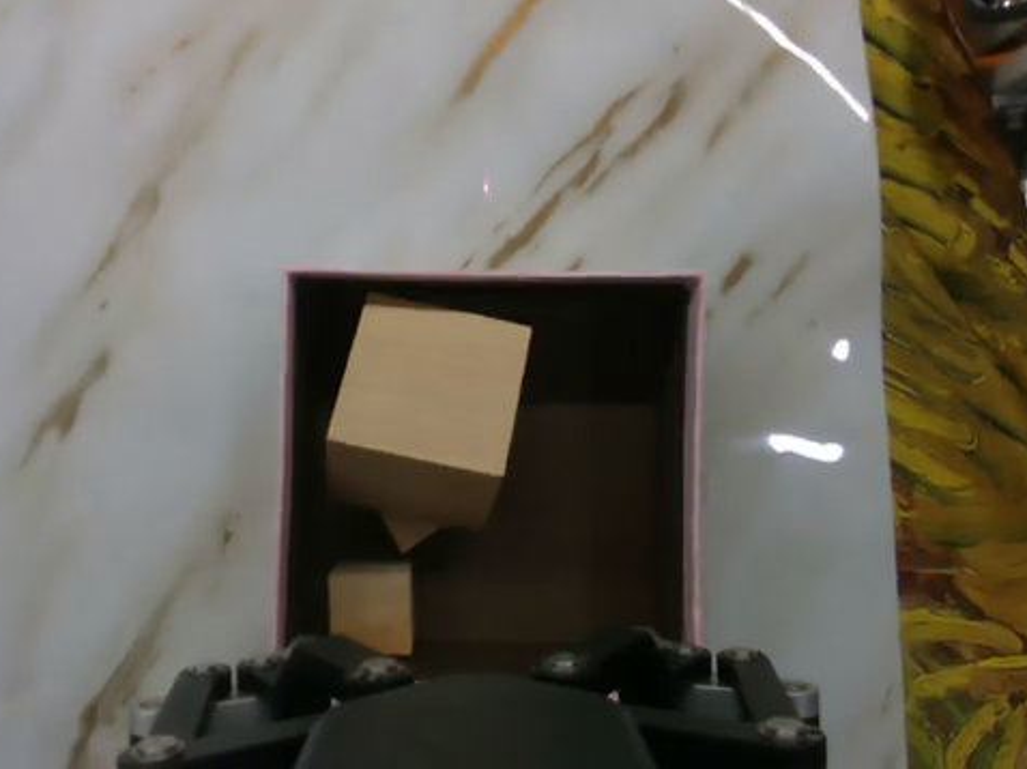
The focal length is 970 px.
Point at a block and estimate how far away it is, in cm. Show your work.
Position in the image: (370, 587)
Opposite edges: (329, 608), (411, 608)
Apparent span = 411 − 329 = 82 px
Physical span ≈ 3.0 cm
Distance from the camera = focal length × physical span / apparent span = 970 × 3.0 / 82 = 35.5 cm
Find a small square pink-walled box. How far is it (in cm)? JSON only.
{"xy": [576, 566], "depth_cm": 39.5}
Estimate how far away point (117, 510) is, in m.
0.390
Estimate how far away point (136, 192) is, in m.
0.395
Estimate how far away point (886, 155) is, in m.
0.407
